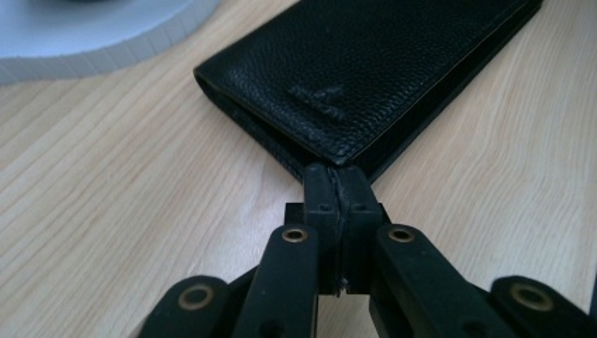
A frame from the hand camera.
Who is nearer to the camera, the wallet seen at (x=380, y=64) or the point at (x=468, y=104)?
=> wallet seen at (x=380, y=64)
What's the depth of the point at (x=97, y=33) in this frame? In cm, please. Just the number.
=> 16
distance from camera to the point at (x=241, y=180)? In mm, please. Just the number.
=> 135
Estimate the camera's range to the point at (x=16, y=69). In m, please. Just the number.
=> 0.15
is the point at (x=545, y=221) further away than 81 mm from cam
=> Yes
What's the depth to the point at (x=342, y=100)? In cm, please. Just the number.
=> 12
